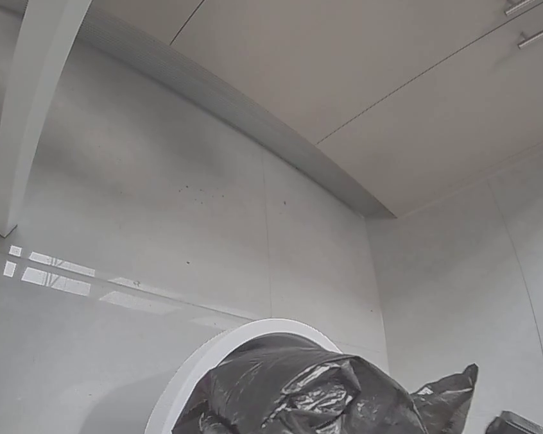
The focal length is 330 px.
| depth of the spot at (298, 278) | 70.7 cm |
| direct distance the spot at (91, 159)–the spot at (271, 107) | 37.4 cm |
| distance from the spot at (344, 383) to the spot at (167, 246) | 45.0 cm |
| d(the spot at (191, 331), the spot at (298, 278)) | 30.7 cm |
| shallower of the spot at (167, 246) and the spot at (344, 383) | The spot at (344, 383) |
| depth diff the spot at (325, 228) - the spot at (91, 159) | 42.8 cm |
